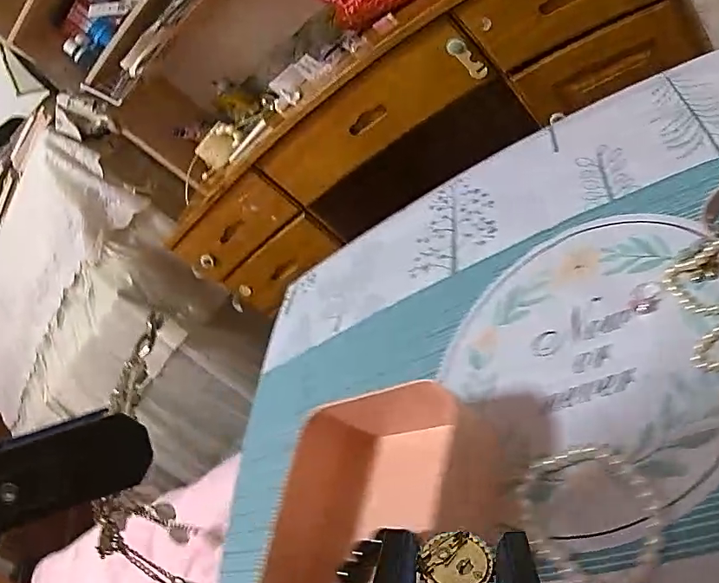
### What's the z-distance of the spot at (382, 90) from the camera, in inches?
around 38.9 inches

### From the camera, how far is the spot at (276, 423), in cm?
around 47.5 centimeters

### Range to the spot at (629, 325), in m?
around 0.259 meters

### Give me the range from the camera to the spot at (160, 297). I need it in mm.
around 1404 millimeters

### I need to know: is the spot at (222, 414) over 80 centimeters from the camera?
yes

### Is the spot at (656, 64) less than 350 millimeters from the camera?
no

